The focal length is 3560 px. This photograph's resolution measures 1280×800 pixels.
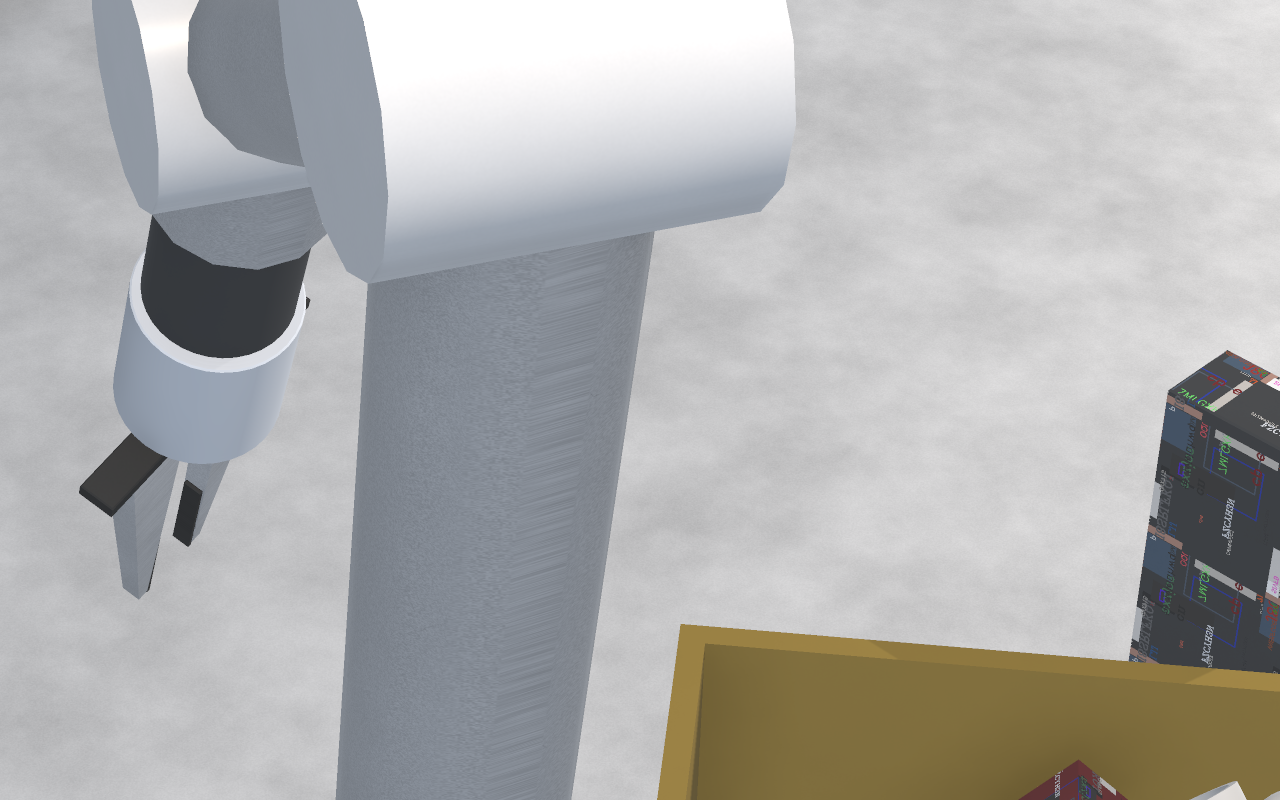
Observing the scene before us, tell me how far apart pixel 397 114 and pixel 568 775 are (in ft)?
0.857

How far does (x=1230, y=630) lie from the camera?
4.625ft

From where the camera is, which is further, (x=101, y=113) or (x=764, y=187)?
(x=101, y=113)

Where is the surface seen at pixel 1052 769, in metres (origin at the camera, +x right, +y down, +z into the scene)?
(0.157, 0.140, 1.353)

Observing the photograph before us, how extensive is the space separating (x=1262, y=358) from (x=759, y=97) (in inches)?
40.28

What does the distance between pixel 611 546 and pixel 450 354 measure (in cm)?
81.4

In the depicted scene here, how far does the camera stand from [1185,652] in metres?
1.434

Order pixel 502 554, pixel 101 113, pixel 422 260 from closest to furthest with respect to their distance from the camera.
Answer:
pixel 422 260, pixel 502 554, pixel 101 113

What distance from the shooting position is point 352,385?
1655 mm

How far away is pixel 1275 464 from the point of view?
1.353 metres

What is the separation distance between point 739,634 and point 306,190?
361 mm

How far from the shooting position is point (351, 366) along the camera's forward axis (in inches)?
65.64

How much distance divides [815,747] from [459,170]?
27.45 inches

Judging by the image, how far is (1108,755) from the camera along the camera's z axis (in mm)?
1346

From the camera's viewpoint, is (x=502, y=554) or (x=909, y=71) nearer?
(x=502, y=554)

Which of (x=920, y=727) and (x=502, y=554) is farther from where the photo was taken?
(x=920, y=727)

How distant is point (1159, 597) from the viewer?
1.431 metres

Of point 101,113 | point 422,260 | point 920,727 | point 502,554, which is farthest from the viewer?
point 101,113

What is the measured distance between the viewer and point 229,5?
92.4 cm

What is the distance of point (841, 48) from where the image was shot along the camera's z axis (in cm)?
190.9

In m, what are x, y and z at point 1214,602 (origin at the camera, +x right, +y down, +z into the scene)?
(0.227, 0.080, 1.409)

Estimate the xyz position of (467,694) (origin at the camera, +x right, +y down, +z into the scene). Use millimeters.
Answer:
(-41, 70, 841)

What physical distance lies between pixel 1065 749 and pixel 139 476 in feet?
1.263
